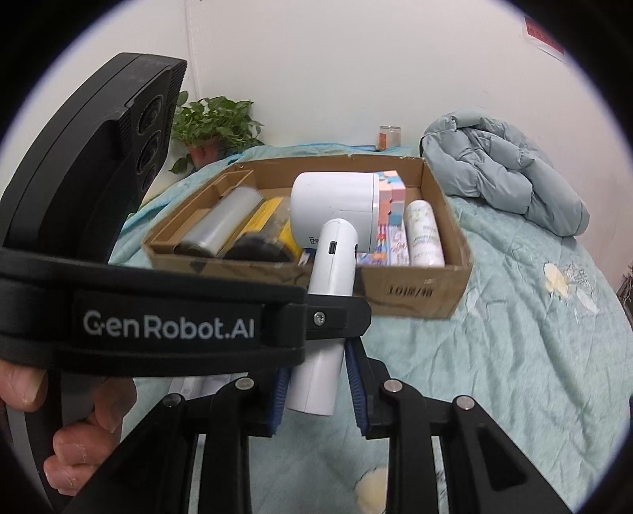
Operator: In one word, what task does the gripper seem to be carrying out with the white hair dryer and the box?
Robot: Packing
Operator: Find out if the box seen at x=415, y=293 is farther than 400 millimetres from the camera
Robot: No.
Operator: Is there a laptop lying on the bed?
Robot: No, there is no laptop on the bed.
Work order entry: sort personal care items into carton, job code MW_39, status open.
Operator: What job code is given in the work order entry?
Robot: MW_39
Operator: Depth to the potted plant seen at x=214, y=127, please. Give it in millimeters. Tell me briefly.
Robot: It's about 727 millimetres away.
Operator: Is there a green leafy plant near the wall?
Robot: Yes, a green leafy plant stands near the wall.
